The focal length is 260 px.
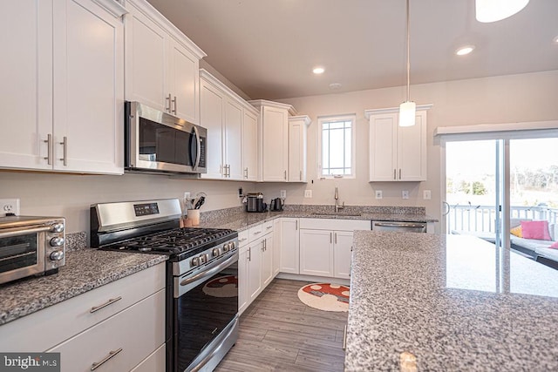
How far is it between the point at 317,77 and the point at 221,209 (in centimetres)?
211

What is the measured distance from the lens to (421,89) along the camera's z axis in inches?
143

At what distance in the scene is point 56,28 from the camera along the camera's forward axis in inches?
47.6

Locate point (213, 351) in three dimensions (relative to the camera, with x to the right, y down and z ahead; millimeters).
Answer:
(-448, 1128, 1793)

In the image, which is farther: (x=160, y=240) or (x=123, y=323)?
(x=160, y=240)

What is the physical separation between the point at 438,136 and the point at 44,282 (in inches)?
164

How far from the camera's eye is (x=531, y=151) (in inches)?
133

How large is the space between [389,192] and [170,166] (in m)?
3.02

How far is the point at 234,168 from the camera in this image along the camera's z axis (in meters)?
3.03

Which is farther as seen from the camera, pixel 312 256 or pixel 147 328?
pixel 312 256

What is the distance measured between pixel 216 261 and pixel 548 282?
5.64 feet

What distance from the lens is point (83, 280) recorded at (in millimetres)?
1069

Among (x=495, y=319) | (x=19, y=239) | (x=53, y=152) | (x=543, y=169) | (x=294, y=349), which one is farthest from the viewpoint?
(x=543, y=169)

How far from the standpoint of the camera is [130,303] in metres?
1.25

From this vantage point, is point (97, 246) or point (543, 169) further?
point (543, 169)

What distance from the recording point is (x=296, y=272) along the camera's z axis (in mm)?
3549

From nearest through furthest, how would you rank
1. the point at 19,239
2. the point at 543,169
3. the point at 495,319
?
the point at 495,319 → the point at 19,239 → the point at 543,169

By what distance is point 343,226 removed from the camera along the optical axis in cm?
335

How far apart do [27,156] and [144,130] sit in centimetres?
64

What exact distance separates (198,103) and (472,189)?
362cm

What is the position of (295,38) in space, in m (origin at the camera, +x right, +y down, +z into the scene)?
(0.16, -1.43, 2.55)

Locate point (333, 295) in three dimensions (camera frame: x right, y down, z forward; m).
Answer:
(0.64, 1.30, 3.11)

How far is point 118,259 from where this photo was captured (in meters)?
1.37
